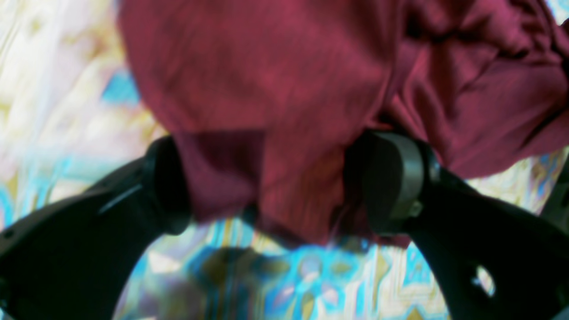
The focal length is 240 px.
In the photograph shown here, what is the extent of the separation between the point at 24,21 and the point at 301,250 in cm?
16.0

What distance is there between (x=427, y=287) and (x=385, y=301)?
4.0 centimetres

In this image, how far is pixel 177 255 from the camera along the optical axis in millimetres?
114

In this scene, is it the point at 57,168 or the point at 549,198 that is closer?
the point at 57,168

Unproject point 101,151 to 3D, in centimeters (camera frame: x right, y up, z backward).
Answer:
(-8.0, 0.5, -10.3)

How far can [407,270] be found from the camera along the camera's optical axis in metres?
0.17

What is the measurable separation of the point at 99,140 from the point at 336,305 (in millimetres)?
155

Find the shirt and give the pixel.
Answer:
[275, 89]

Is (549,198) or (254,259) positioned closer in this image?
(254,259)

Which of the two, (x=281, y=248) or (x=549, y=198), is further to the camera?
(x=549, y=198)

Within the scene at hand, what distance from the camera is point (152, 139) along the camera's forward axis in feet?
0.34

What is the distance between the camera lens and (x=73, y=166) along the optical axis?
0.10 meters

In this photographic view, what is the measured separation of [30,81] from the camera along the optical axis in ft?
0.31

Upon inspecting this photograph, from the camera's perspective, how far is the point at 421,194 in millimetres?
76

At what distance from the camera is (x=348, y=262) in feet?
0.50

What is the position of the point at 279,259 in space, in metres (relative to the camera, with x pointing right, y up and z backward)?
(-0.005, -0.054, -0.134)

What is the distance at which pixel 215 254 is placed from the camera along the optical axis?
12.1cm

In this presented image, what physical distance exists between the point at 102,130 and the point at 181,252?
6.5 centimetres
